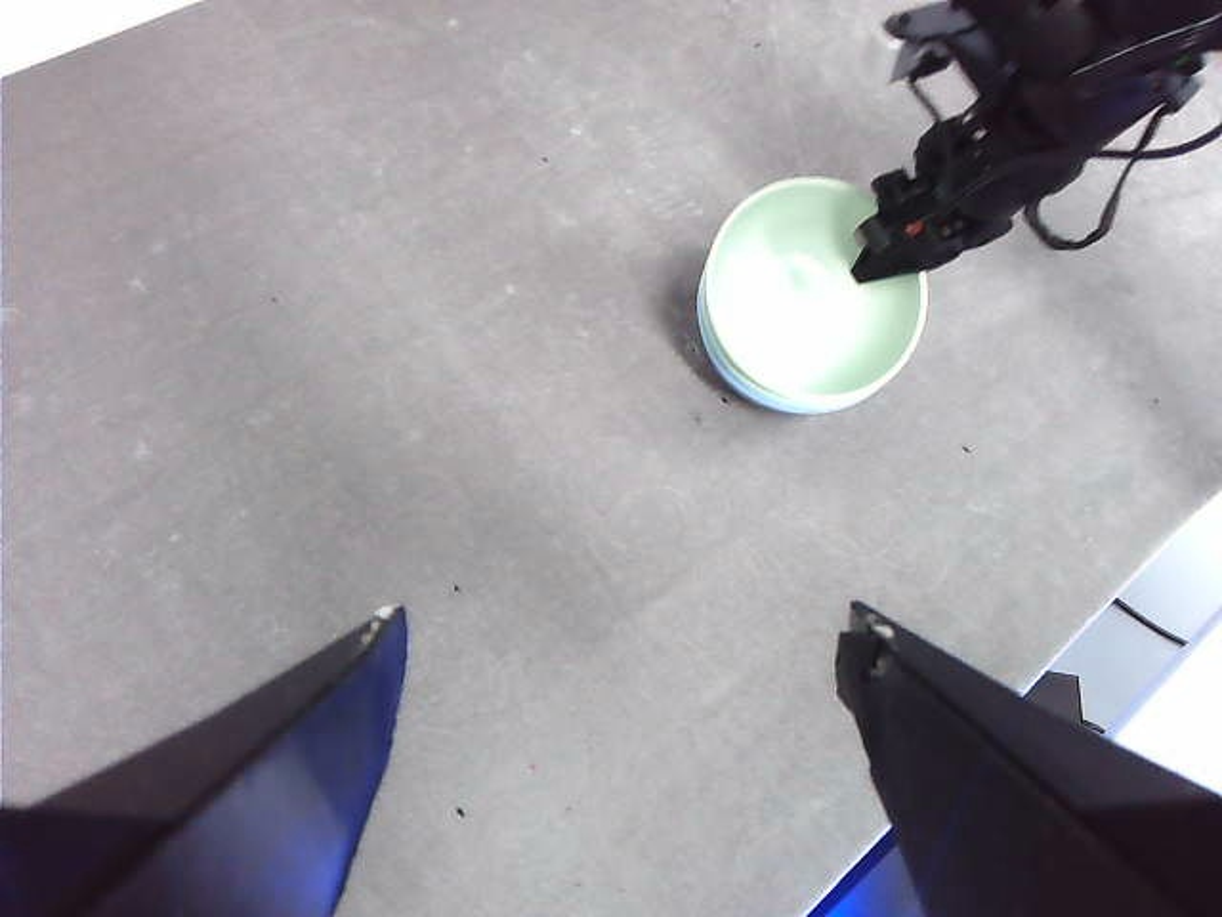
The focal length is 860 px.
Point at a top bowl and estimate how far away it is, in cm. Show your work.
Position in the image: (808, 339)
Opposite edges: (741, 205), (870, 394)
Span in the image = √((870 - 741)² + (394 - 205)²) = 229 px
Real span ≈ 14.7 cm
Distance from the camera = focal length · real span / span in the image = 860 · 14.7 / 229 = 55.2 cm
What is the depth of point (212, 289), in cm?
59.3
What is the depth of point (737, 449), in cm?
57.4
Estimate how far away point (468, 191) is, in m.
0.653
